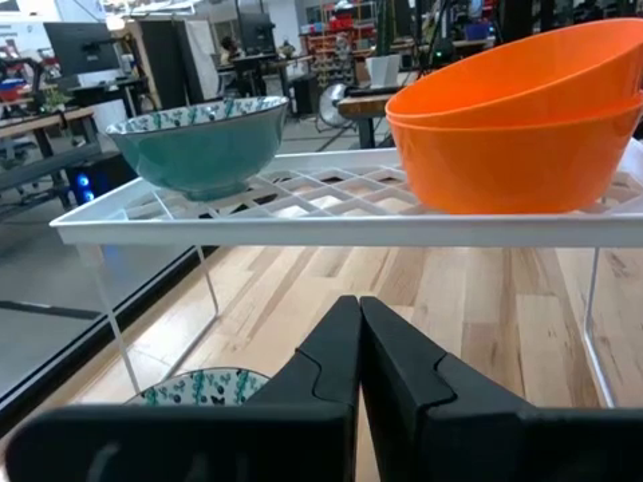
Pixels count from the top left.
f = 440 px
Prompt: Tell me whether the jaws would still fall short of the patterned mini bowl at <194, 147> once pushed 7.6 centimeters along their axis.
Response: Yes.

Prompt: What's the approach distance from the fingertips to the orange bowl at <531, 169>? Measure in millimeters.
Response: Approximately 88 millimeters.

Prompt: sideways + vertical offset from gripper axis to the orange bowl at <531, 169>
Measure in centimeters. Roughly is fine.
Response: 8 centimeters right, 2 centimeters up.

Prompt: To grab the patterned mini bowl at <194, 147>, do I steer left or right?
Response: Left.

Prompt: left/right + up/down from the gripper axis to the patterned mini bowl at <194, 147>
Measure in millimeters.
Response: 88 millimeters left, 22 millimeters up.

